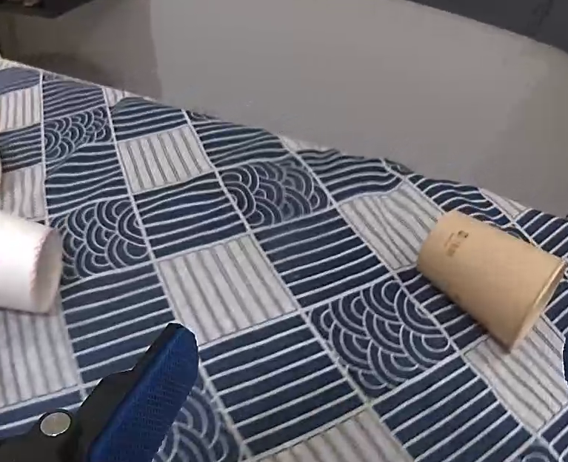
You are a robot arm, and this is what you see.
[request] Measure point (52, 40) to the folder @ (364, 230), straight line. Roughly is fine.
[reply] This photo doesn't show any folder.
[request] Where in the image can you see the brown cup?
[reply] (492, 275)
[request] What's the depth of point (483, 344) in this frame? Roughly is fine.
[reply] Its depth is about 272 millimetres.
